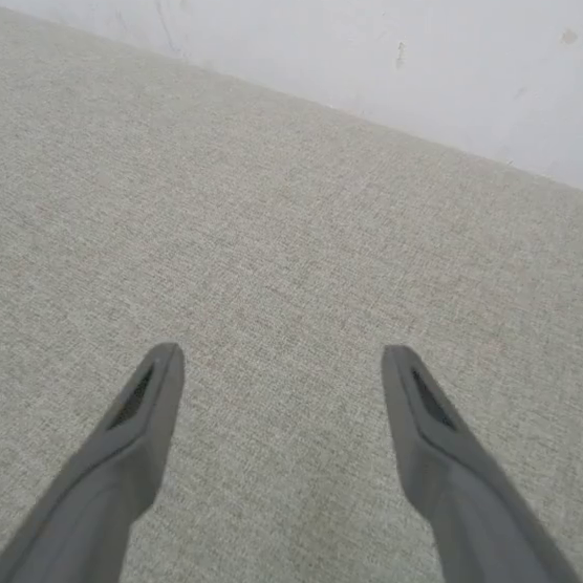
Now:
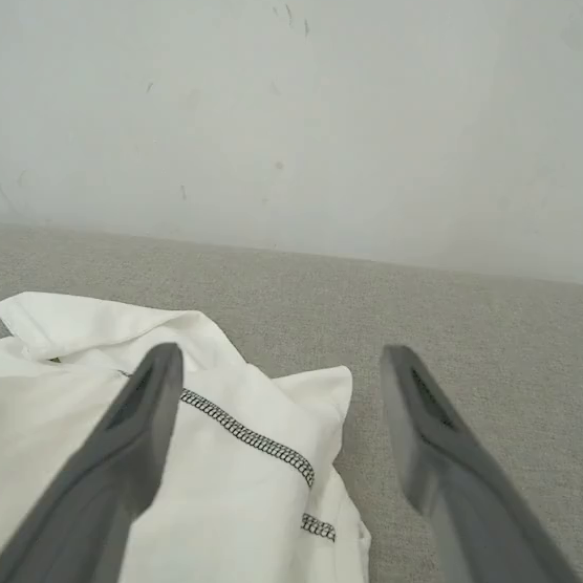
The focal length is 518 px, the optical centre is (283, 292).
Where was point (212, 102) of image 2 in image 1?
out of view
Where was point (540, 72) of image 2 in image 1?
out of view
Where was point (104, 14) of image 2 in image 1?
out of view
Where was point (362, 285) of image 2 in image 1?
out of view
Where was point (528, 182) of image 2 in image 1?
out of view
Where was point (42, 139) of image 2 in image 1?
out of view
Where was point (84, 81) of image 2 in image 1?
out of view
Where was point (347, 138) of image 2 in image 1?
out of view
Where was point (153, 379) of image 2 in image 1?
on the gripper
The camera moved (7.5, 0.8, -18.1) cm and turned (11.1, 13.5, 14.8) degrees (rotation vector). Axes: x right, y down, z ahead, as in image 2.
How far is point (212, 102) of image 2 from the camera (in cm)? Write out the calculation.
In image 1: out of view, so can't triangulate
Depth by eye ~ 59.1 cm
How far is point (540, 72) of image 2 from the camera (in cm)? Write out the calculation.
In image 1: out of view, so can't triangulate
Depth by eye ~ 52.5 cm
